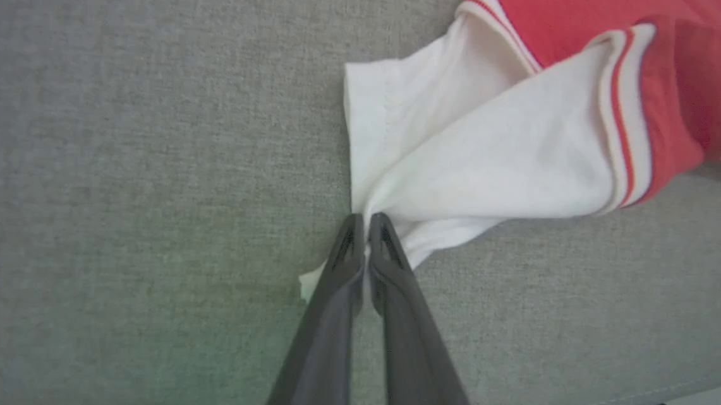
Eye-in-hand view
- When you look at this photo, can you tell me which of the two, point (651, 248) or point (14, 189), is positioned farther away from the camera that took it?
= point (651, 248)
- Tell me how much more distant point (603, 325) is than point (436, 229). (Unit: cm) Digits only.
= 2.5
- Depth to point (421, 339), please. (Unit: cm) Digits only.
= 6.3
- please estimate depth for point (682, 278)
(Unit: cm) Digits only.
= 14.6
- What is the distance between the camera and point (175, 392) in cm? Digits only.
= 9.5
